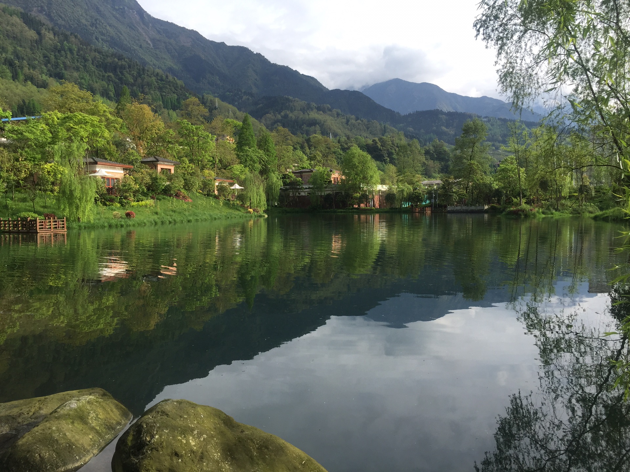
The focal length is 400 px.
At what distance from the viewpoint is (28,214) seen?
84.4ft

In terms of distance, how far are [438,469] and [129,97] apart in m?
71.7

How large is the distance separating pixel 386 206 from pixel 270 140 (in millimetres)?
22563

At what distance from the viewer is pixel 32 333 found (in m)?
7.05

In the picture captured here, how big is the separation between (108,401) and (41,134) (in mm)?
31188

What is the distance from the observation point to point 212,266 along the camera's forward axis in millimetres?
13719

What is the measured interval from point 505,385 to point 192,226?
96.5 ft

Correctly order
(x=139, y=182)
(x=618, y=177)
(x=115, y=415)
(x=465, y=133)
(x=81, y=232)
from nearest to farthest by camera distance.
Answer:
(x=115, y=415) → (x=618, y=177) → (x=81, y=232) → (x=139, y=182) → (x=465, y=133)

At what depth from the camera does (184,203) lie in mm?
41125

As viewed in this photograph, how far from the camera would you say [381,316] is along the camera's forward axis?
8.34 metres

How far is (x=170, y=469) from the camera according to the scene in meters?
3.06

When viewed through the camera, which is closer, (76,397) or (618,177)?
(76,397)

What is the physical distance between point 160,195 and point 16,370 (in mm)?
36370

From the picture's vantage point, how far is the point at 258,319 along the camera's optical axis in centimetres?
809

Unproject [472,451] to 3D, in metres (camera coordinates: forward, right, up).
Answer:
(4.07, 1.60, -2.19)

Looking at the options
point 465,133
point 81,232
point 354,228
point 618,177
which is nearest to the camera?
point 618,177

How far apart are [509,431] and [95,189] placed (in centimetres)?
3042

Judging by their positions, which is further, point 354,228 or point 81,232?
point 354,228

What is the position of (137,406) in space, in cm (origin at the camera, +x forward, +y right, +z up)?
(484, -214, -206)

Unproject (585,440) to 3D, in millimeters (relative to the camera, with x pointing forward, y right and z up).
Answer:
(4219, 2844, -2153)

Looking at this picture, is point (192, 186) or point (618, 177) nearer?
point (618, 177)

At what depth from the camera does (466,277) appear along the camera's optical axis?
39.3 ft

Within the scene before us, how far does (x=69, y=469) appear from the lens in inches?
138
